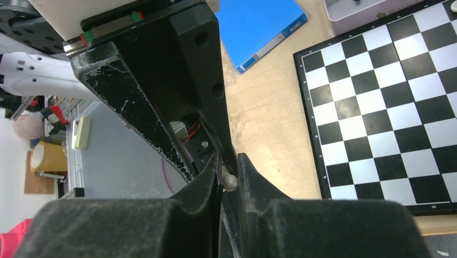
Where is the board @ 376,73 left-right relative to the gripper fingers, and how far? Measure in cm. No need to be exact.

21 centimetres right, roughly.

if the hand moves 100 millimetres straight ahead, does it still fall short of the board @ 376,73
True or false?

true

